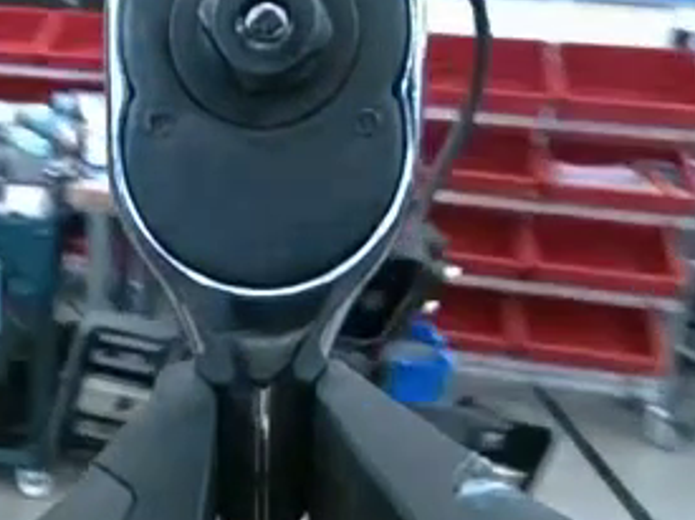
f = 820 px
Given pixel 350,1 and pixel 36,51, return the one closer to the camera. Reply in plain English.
Going with pixel 350,1.
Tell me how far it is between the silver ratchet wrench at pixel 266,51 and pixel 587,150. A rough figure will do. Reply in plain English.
3.6 m or so.
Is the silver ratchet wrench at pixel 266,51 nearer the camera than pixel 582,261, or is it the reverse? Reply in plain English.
The silver ratchet wrench at pixel 266,51, it seems.
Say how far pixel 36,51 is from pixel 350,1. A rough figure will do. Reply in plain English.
Looks like 3.8 m.
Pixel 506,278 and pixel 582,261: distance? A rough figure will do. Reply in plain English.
They're about 0.3 m apart.
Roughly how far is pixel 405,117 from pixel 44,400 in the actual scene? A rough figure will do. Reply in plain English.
Straight line: 2.6 m.
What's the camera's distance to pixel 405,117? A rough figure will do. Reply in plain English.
Maybe 0.1 m.
